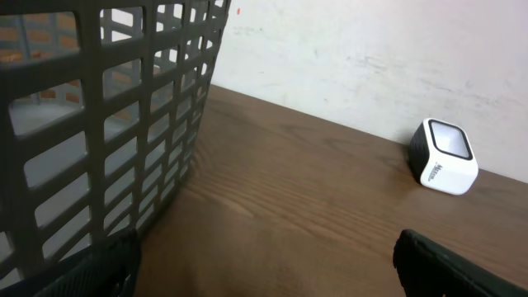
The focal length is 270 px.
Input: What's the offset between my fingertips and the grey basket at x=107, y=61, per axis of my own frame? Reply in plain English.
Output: The three-part move needed to put the fingertips on the grey basket at x=107, y=61 is 64 millimetres to the left, 57 millimetres up and 42 millimetres forward.
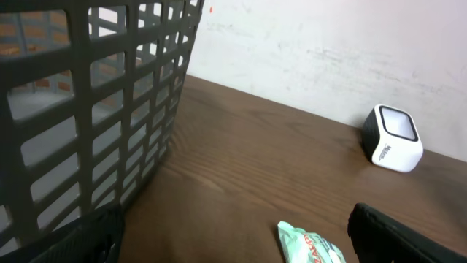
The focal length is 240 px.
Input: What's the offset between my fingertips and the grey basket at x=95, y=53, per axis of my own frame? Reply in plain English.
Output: The three-part move needed to put the fingertips on the grey basket at x=95, y=53 is 62 millimetres to the left, 57 millimetres up and 40 millimetres forward.
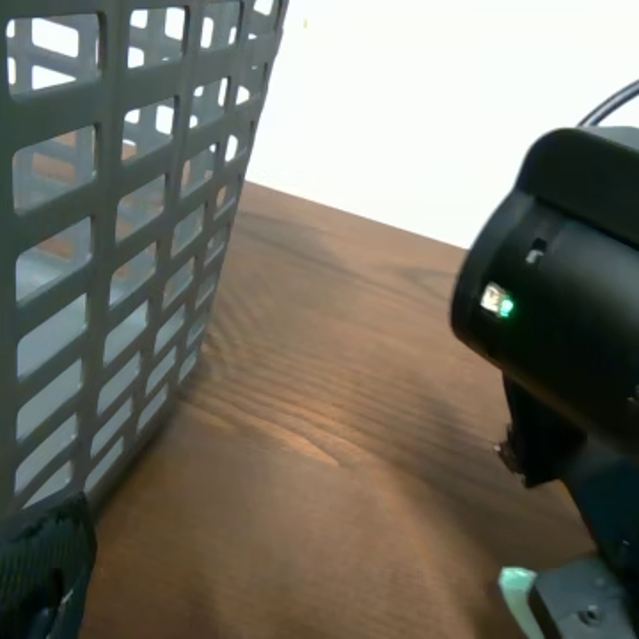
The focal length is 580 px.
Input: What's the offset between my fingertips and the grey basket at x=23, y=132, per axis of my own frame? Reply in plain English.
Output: The three-part move needed to put the fingertips on the grey basket at x=23, y=132 is 63 millimetres to the left, 57 millimetres up and 41 millimetres forward.
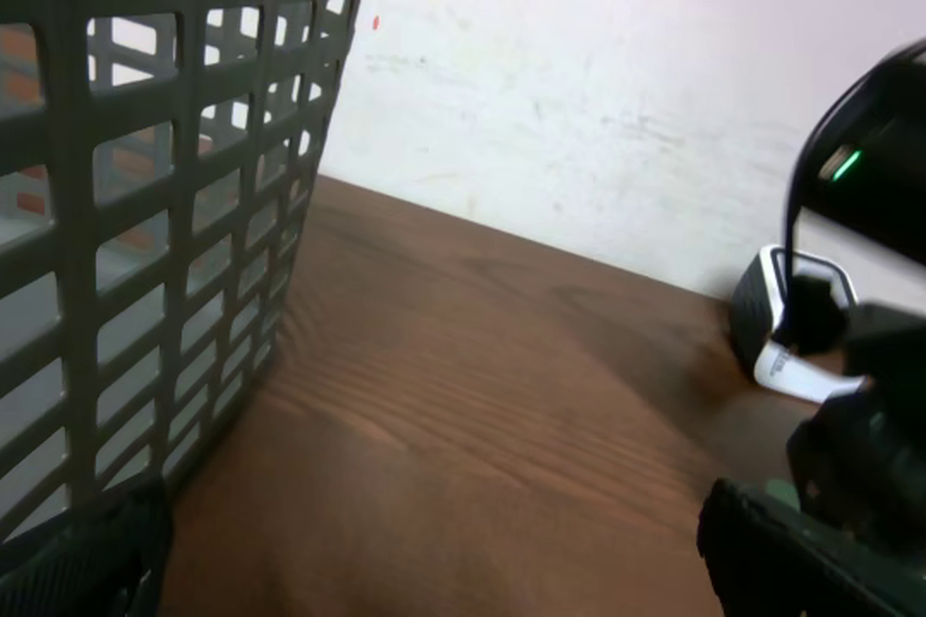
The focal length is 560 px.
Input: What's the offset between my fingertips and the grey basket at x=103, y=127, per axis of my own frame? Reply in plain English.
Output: The three-part move needed to put the fingertips on the grey basket at x=103, y=127 is 63 millimetres to the left, 57 millimetres up and 40 millimetres forward.
